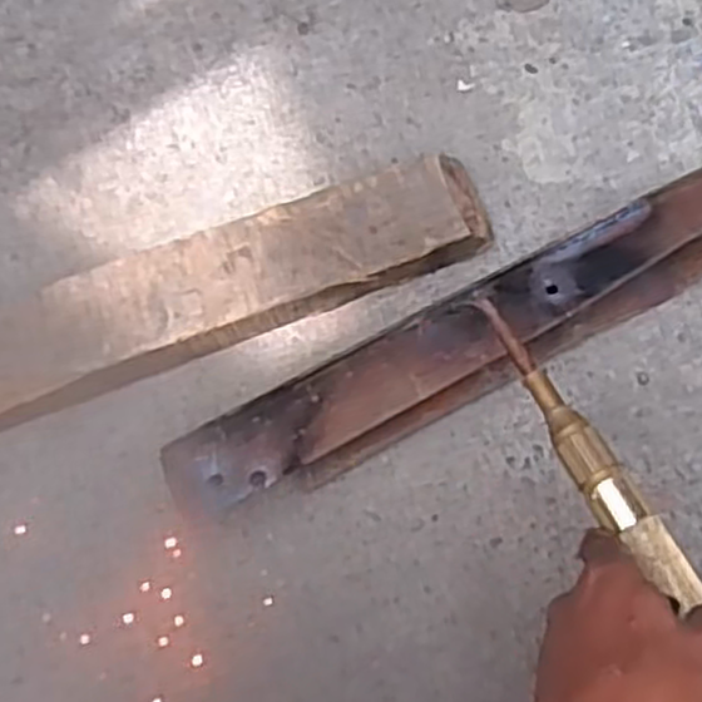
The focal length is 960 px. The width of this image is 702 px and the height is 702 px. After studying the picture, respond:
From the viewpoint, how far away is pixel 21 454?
65.3cm

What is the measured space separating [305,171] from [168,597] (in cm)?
28.9

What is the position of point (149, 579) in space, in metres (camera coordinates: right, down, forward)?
(-0.113, 0.128, 0.615)

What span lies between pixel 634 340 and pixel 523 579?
0.550 feet

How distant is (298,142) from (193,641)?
1.090ft

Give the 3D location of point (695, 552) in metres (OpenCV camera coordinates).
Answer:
(0.208, 0.120, 0.585)

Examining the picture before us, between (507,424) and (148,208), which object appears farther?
(148,208)

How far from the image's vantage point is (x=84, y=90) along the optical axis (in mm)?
734

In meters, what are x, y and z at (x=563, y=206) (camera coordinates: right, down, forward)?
(0.150, -0.102, 0.662)

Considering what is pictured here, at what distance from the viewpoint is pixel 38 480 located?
0.65 metres

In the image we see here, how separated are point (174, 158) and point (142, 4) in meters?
0.14

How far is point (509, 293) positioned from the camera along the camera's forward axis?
596mm

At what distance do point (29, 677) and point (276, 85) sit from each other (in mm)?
409

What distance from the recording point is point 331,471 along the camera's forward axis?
24.35 inches

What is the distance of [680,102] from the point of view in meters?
0.68

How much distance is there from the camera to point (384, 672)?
588mm

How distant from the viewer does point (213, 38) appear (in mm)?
738

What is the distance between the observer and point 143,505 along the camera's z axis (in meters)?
0.63

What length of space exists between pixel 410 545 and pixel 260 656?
0.337ft
